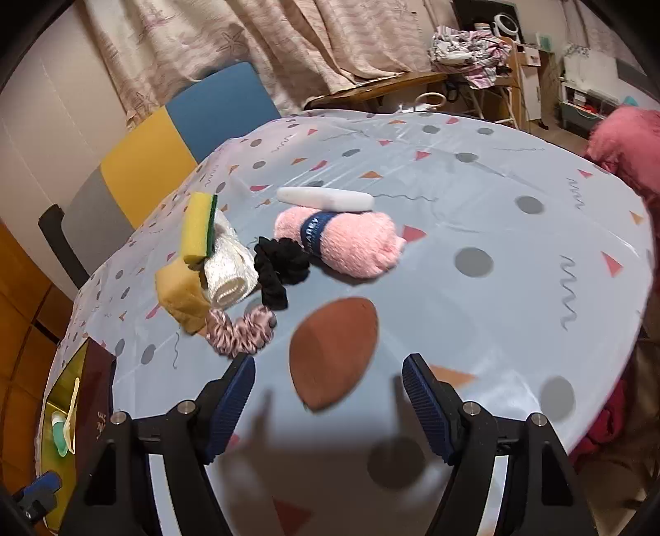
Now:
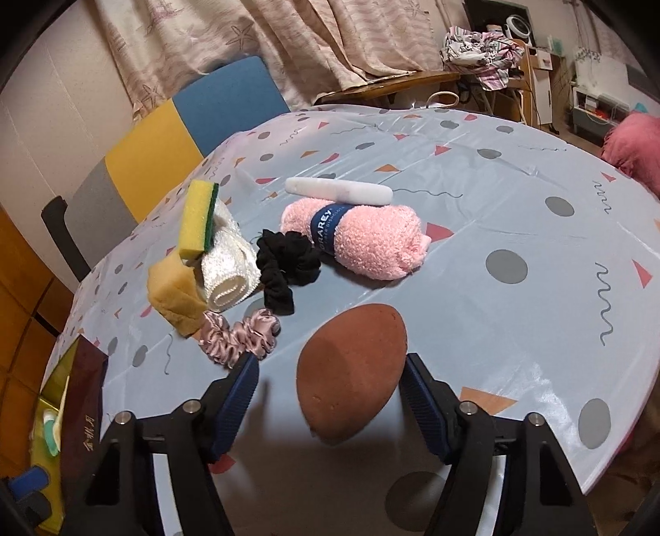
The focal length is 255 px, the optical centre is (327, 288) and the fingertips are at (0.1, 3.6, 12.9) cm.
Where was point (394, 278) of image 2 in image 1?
[372, 276]
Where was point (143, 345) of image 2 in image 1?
[151, 344]
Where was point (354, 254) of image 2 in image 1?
[337, 256]
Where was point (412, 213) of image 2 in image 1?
[388, 219]
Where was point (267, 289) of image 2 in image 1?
[264, 288]
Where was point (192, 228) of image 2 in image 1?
[195, 236]
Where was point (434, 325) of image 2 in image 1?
[406, 315]
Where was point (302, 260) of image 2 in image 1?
[294, 263]
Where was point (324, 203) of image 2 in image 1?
[312, 211]
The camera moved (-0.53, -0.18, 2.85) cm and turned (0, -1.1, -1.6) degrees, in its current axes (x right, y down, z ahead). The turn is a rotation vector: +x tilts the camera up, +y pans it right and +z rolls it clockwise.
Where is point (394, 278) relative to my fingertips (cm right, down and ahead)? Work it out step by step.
Match in image 1: (372, 276)
Lens distortion: small
Without the rotation = (372, 276) rotated by (0, 1.1, 1.6) degrees = (377, 277)
Disparity in x = 377 - 394 = -17 px
Pixels from centre = 377 - 327 = 50 px
Depth = (focal length · move right - pixels from centre · move ahead) / disparity = (255 · (-0.53) - 50 · 2.85) / (-17) = (-135.15 - 142.5) / (-17) = -277.65 / (-17) = 16.3 cm
Right of the camera = (x - centre x) · depth / focal length = (394 - 327) · 16.3 / 255 = 4.3 cm
Down from the camera = (y - centre y) · depth / focal length = (278 - 288) · 16.3 / 255 = -0.6 cm
Offset = (right, down, depth) - fingertips = (4.3, -0.6, 16.3) - (0.1, 3.6, 12.9) = (4.2, -4.2, 3.4) cm
Would closing now pinch that exact spot? no
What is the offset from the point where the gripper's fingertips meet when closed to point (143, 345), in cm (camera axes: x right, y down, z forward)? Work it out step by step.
Match in image 1: (151, 344)
Lens distortion: too large to triangulate
Depth by eye ≈ 22.8 cm
Right of the camera ≈ -21.0 cm
Down from the camera ≈ 6.5 cm
Offset = (right, down, depth) - fingertips = (-21.0, 6.5, 22.8) - (0.1, 3.6, 12.9) = (-21.1, 2.9, 9.9) cm
Would closing now pinch that exact spot? no
